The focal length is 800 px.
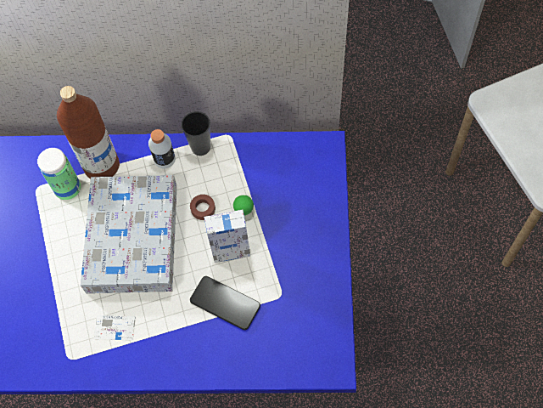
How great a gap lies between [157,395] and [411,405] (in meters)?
0.793

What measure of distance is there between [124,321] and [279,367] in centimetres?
35.5

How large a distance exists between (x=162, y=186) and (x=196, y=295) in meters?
0.265

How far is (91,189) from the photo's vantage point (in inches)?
72.11

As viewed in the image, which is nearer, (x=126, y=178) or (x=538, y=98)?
(x=126, y=178)

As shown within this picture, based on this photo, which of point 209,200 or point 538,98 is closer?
point 209,200

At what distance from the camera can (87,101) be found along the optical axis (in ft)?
5.559

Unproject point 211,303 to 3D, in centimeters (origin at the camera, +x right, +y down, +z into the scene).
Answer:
(-13.1, 21.7, 175.0)

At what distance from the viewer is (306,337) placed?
171.8 centimetres

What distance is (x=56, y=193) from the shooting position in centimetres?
185.4

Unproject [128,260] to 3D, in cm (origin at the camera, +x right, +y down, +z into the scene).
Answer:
(-31.4, 12.4, 175.1)

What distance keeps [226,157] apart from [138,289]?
38.6 centimetres

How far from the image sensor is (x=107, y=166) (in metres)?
1.858

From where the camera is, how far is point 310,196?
186.7 centimetres

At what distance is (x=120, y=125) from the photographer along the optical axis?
93.90 inches

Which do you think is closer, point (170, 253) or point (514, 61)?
point (170, 253)

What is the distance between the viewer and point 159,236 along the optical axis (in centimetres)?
177.4
